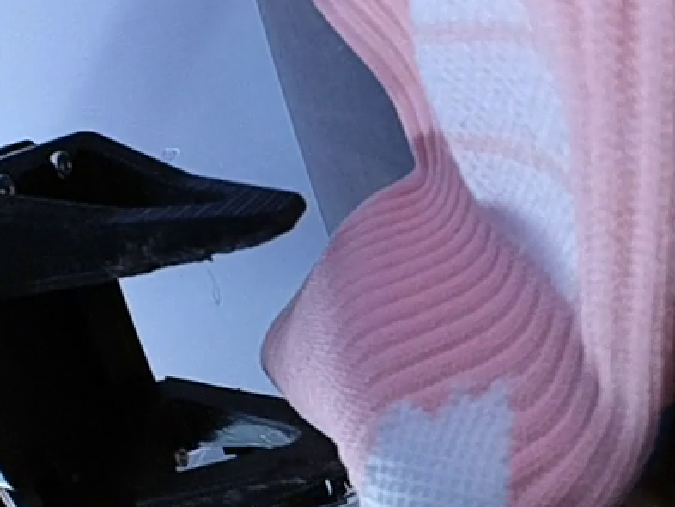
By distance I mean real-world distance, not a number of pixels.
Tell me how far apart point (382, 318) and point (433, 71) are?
35 millimetres

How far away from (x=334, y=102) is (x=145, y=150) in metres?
0.38

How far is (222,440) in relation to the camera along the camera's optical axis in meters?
0.16

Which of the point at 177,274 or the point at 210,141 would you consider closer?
the point at 210,141

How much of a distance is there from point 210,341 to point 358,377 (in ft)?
2.03

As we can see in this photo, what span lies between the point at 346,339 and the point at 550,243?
3.4cm

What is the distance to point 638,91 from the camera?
0.134 ft

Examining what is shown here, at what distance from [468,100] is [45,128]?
0.61m

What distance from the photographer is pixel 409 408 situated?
0.07 m

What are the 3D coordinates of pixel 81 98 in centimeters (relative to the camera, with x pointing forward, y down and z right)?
(56.5, -15.5, -27.6)

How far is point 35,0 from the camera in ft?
1.73

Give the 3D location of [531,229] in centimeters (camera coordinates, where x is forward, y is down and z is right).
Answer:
(6.6, -0.3, 2.3)

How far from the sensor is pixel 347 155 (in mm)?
285

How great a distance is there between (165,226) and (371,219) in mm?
38

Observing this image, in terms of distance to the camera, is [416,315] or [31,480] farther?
[31,480]

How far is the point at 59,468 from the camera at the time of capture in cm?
13.4

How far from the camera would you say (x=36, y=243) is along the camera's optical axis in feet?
0.33

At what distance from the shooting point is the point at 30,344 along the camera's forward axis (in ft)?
0.44

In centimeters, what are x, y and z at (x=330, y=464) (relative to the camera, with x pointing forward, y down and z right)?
(12.6, 4.7, -0.3)

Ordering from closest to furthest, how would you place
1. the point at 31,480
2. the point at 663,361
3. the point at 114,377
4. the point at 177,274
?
the point at 663,361
the point at 31,480
the point at 114,377
the point at 177,274

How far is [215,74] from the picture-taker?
0.58m

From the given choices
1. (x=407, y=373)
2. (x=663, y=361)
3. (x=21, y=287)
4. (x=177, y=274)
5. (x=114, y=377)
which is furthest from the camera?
(x=177, y=274)

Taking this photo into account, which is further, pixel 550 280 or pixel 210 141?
pixel 210 141
